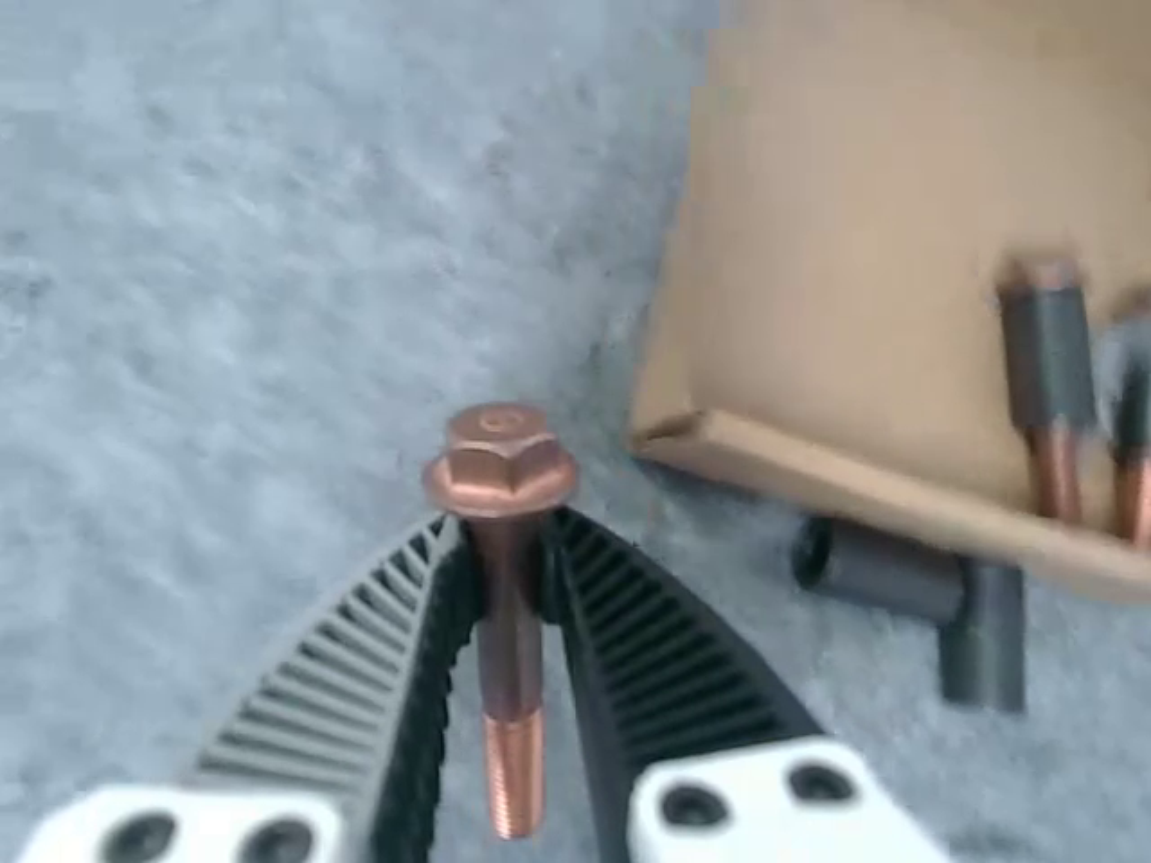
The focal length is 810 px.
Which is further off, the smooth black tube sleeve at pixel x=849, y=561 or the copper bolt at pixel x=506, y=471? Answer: The smooth black tube sleeve.
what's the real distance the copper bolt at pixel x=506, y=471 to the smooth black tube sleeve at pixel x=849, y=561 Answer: 95 millimeters.
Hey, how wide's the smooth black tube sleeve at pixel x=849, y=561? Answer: 16 millimeters.
